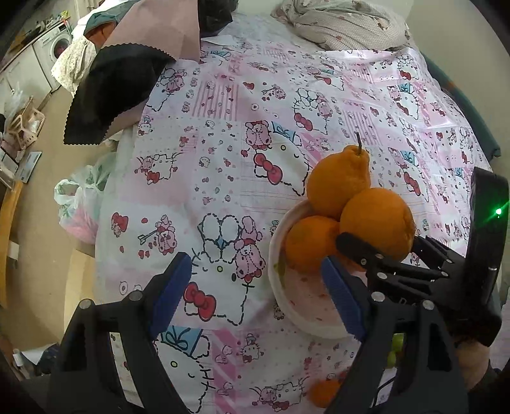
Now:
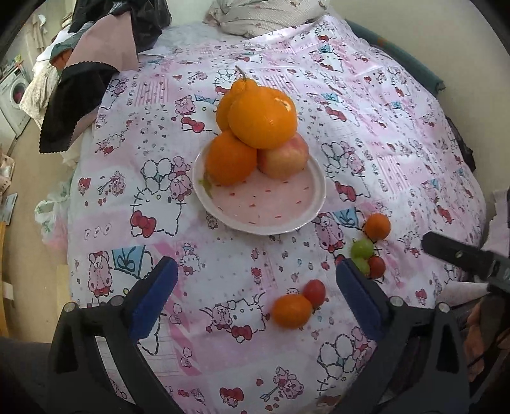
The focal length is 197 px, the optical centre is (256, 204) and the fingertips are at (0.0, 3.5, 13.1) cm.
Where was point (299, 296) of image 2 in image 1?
[334, 380]
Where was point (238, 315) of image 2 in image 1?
[283, 394]
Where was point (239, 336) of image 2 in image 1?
[278, 407]
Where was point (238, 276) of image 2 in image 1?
[292, 365]
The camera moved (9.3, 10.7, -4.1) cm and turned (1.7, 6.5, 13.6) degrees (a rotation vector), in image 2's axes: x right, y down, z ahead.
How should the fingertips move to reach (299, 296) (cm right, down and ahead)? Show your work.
In image 1: (334, 380)
Lens distortion: too large to triangulate
Depth by eye ~ 20.2 cm
Right of the camera ~ 4.9 cm
Down from the camera ~ 10.5 cm
Offset = (right, down, depth) - fingertips = (4.9, 10.5, 20.2) - (0.0, 3.5, 13.1) = (4.9, 7.0, 7.1) cm
Between the fingers? no
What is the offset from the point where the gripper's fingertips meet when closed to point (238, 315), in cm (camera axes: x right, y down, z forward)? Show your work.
In image 1: (283, 394)
Lens distortion: too large to triangulate
Depth by eye ~ 19.9 cm
Right of the camera ~ -2.0 cm
Down from the camera ~ 12.7 cm
Offset = (right, down, depth) - fingertips = (-2.0, 12.7, 19.9) - (0.0, 3.5, 13.1) = (-2.0, 9.2, 6.8) cm
Between the fingers? no
